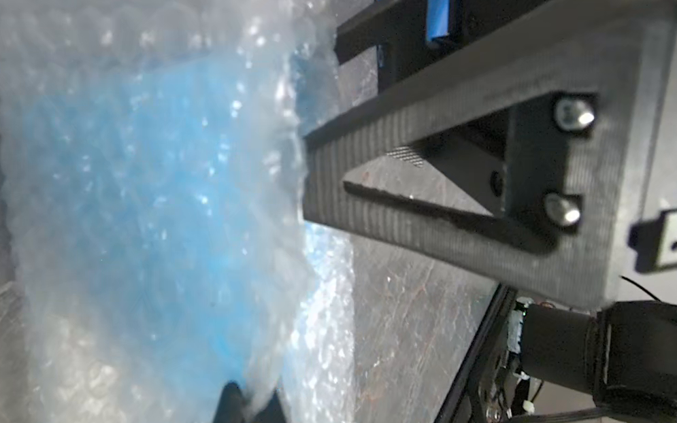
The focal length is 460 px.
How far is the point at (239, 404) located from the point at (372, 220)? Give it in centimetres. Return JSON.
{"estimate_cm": 5.3}

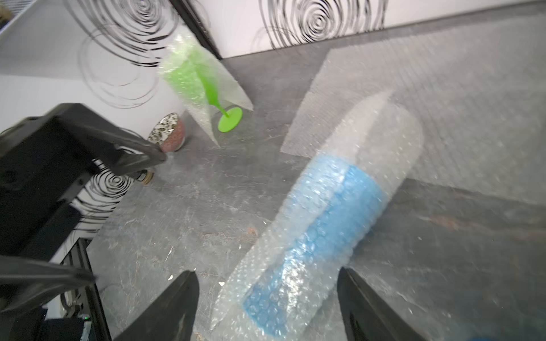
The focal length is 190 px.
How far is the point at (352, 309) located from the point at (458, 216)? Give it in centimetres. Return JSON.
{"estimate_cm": 19.2}

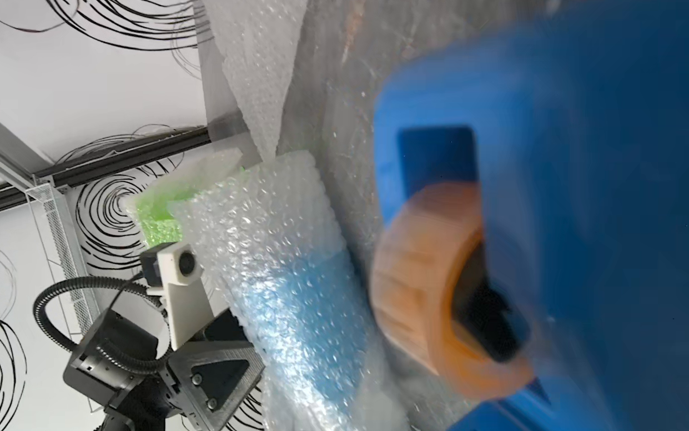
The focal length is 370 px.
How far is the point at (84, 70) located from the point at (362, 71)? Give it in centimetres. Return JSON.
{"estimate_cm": 64.8}

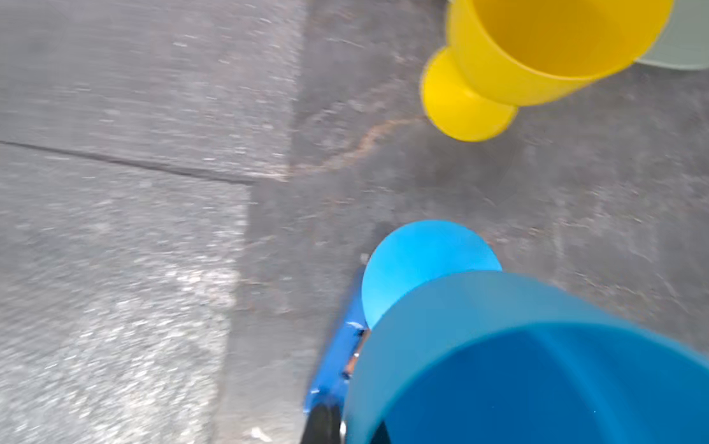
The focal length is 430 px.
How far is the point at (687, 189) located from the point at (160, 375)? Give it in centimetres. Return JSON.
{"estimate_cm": 42.7}

